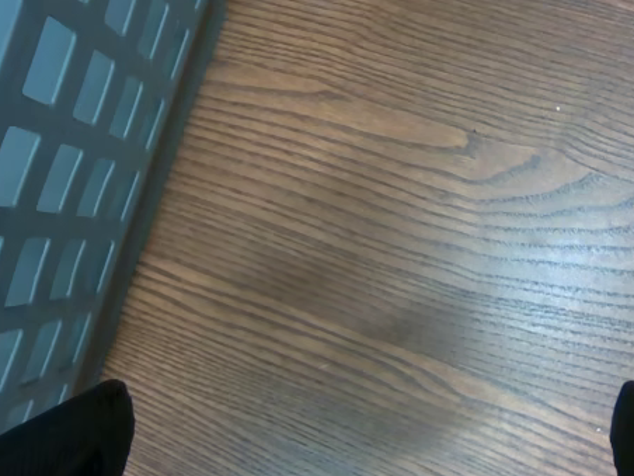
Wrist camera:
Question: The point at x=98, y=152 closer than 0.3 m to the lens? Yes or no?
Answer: yes

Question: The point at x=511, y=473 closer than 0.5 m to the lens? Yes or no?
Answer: yes

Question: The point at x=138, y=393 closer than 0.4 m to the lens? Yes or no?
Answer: yes

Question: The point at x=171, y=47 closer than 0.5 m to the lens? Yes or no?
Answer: yes

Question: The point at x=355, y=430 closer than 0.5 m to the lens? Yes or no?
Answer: yes

